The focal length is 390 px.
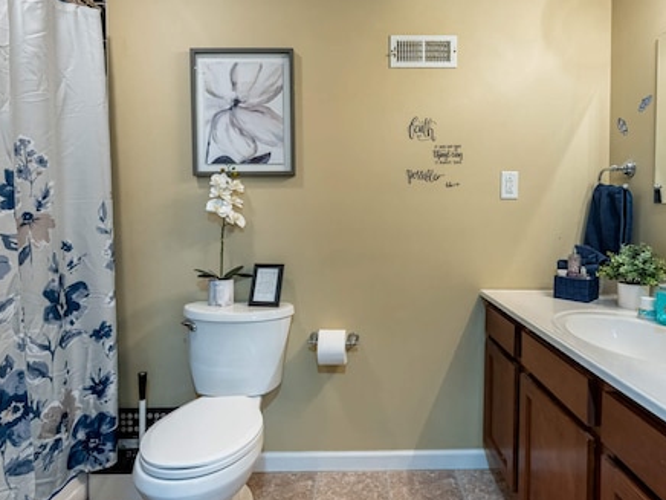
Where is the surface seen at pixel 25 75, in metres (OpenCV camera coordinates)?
(-0.97, -0.56, 1.30)

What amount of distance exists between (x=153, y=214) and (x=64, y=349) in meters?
0.60

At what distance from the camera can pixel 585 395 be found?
0.93 meters

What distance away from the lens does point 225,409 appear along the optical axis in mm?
1465

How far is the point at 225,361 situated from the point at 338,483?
74cm

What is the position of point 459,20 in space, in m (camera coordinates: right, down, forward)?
(0.56, -1.01, 1.59)

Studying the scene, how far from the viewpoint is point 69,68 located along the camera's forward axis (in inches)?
58.7

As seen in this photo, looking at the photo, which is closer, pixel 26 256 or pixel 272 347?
pixel 26 256

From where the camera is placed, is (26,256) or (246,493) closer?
(26,256)

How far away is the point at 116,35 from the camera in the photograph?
1.69m

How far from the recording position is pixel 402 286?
5.69 ft

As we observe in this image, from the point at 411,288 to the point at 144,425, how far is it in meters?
1.24

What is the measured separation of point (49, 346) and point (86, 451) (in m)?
0.48

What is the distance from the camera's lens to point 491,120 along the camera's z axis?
1.63 metres

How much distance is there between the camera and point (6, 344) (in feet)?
4.00

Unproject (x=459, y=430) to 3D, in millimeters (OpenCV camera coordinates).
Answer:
(583, 811, 1779)

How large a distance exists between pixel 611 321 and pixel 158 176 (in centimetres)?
185

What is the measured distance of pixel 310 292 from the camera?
5.77ft

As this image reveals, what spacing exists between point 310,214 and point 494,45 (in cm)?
110

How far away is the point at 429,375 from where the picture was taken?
1.77 meters
